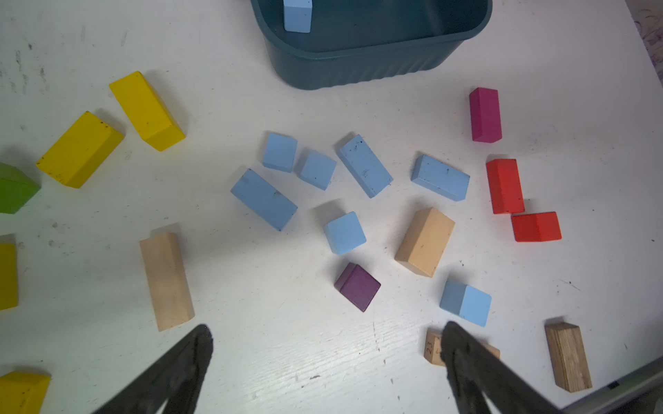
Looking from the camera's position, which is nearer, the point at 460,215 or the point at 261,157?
the point at 261,157

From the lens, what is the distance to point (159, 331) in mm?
207

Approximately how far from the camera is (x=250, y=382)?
8.35 inches

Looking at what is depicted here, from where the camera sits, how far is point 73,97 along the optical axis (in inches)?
8.82

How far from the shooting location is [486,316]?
0.226 m

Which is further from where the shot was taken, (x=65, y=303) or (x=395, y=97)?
(x=395, y=97)

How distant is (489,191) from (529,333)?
0.513ft

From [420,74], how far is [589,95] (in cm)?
26.3

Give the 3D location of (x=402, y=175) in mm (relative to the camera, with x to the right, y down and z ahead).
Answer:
(85, -31, 267)

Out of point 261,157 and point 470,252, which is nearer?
point 261,157

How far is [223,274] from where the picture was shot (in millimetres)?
222

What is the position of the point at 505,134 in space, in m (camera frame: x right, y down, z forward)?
(0.229, -0.084, 0.299)

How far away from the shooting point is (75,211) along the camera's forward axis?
0.210m

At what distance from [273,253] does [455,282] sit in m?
0.192

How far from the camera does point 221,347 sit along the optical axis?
213mm

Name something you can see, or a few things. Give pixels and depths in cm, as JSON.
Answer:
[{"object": "purple cube", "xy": [357, 287], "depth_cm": 21.2}, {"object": "blue blocks", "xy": [364, 166], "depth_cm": 24.5}]

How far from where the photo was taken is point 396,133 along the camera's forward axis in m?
0.274

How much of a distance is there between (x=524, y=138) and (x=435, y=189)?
154mm
